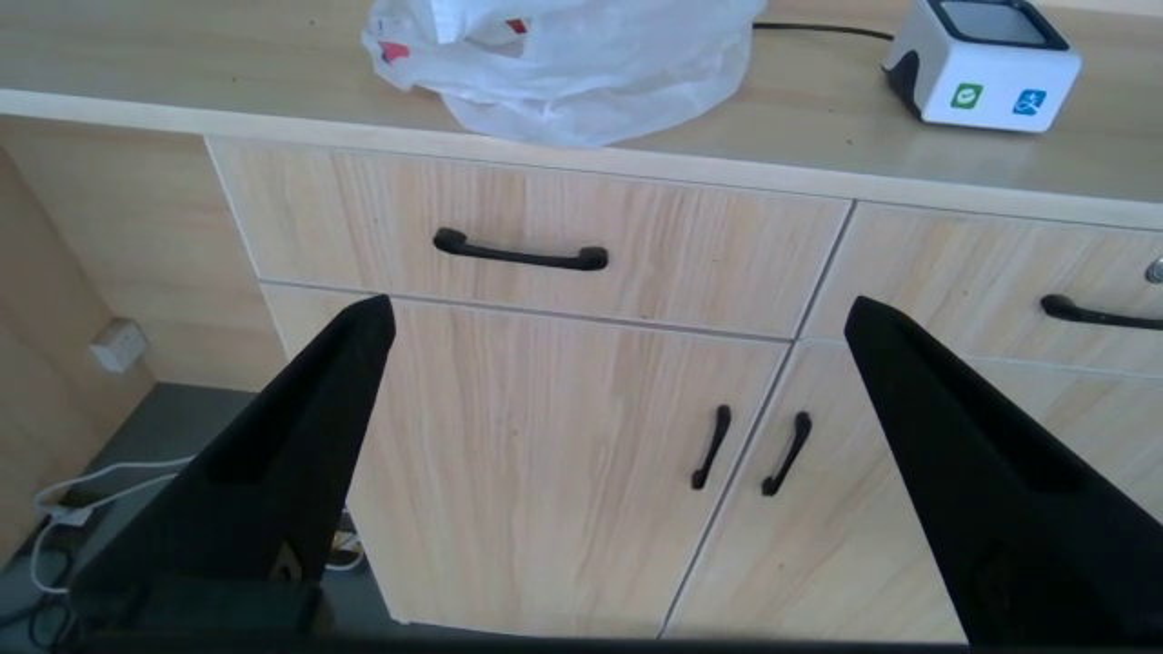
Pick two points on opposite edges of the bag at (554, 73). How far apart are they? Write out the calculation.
Physical size: about 26.4 cm
Edges: (377, 73), (745, 73)
Apparent size = 745 - 377 = 368 px
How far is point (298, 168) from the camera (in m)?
0.427
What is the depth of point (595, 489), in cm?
68.1
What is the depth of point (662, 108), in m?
0.405
